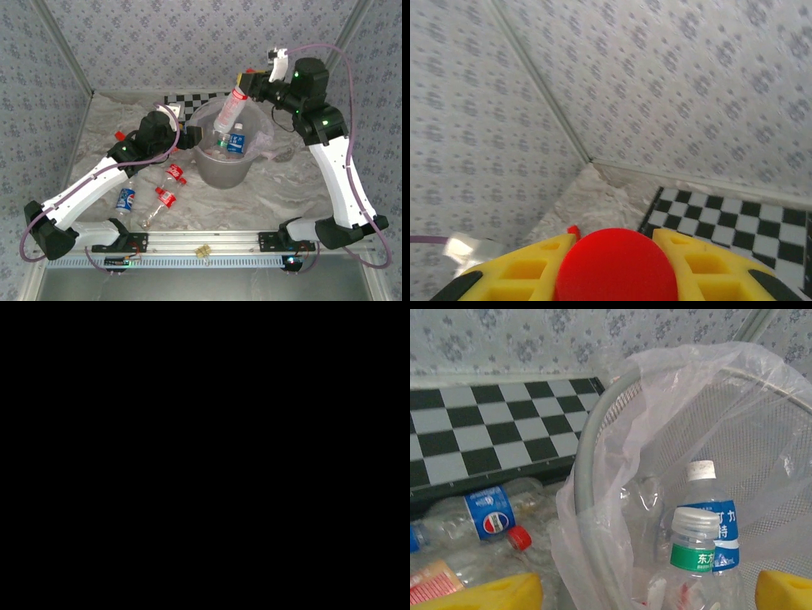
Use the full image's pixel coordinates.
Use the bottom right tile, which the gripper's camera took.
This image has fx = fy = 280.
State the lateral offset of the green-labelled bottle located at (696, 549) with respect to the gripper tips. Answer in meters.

right 0.041 m

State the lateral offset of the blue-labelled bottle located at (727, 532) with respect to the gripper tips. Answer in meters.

right 0.080 m

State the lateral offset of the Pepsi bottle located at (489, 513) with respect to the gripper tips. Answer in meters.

left 0.179 m

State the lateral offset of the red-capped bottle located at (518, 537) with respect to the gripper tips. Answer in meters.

left 0.152 m

